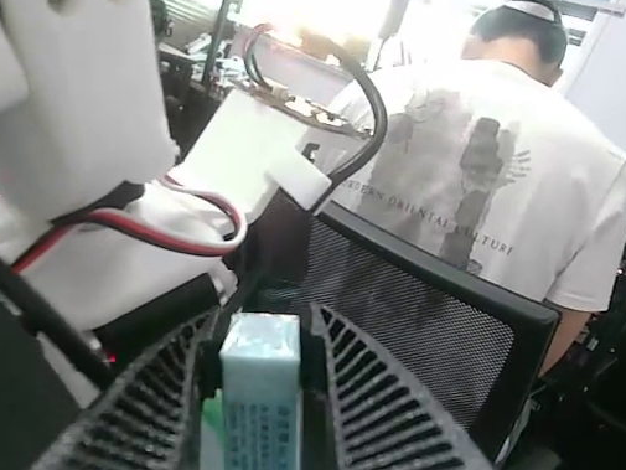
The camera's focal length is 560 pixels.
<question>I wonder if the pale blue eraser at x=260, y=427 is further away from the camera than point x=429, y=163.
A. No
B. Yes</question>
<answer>A. No</answer>
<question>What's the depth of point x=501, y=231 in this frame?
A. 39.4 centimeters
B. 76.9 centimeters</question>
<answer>B. 76.9 centimeters</answer>
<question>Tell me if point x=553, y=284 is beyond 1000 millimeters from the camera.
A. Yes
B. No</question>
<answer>B. No</answer>
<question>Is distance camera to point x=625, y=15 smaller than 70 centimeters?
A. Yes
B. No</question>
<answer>B. No</answer>
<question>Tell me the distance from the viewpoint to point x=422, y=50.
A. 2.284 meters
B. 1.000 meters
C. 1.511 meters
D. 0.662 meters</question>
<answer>A. 2.284 meters</answer>
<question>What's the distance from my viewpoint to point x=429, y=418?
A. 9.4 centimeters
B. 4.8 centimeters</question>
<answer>A. 9.4 centimeters</answer>
